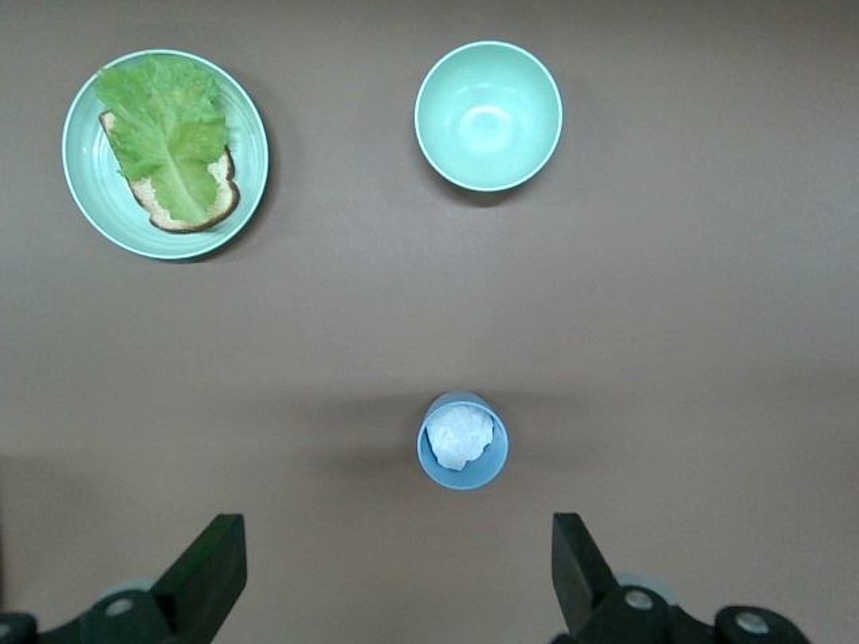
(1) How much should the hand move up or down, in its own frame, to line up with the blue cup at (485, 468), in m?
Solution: 0.095 down
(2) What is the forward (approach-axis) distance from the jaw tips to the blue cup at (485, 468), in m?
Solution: 0.308
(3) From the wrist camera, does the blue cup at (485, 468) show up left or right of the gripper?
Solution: right
